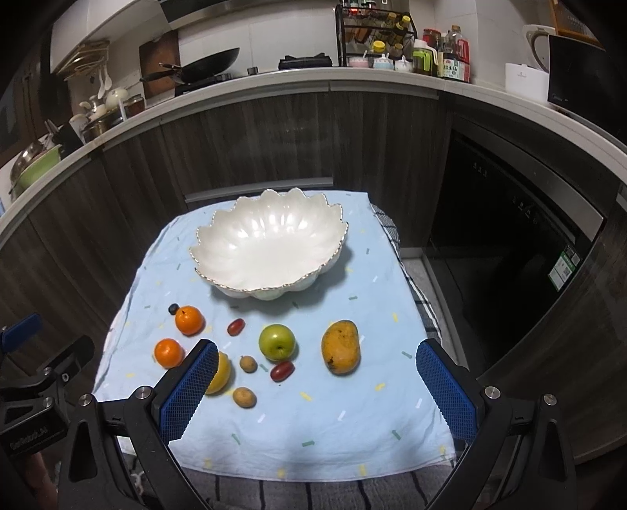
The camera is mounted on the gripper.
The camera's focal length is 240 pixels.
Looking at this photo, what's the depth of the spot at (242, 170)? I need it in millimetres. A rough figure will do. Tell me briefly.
I'd say 761 millimeters.

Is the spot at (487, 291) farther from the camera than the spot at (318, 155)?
nope

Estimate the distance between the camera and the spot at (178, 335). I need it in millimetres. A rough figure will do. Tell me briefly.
The depth is 333 millimeters.

